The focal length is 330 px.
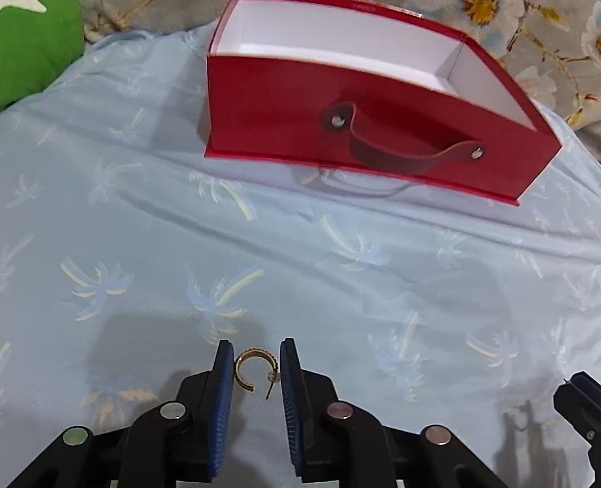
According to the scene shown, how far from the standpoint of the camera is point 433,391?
0.163 metres

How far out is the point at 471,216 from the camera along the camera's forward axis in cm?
26.6

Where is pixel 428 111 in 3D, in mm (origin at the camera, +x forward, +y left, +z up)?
(221, -100, 101)

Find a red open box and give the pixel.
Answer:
(361, 133)

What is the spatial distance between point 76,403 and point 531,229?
40.7 centimetres

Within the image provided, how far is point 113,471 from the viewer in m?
0.053

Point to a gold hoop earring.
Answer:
[250,371]

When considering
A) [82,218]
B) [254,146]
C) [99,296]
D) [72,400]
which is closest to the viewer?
[72,400]

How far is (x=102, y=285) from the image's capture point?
16.4cm

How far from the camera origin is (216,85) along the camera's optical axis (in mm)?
203

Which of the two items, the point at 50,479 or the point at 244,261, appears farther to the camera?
the point at 244,261

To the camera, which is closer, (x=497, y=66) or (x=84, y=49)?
(x=497, y=66)

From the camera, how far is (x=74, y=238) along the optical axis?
179 mm

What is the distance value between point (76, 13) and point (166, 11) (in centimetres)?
15.5

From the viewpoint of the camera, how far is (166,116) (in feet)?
0.925

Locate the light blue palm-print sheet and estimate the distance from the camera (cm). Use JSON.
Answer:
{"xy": [97, 239], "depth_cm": 18.3}

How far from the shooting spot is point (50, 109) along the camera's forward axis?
275mm

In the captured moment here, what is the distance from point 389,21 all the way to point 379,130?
256 mm

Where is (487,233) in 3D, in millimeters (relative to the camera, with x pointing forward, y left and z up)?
(257, -168, 12)

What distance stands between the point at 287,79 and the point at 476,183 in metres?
0.207
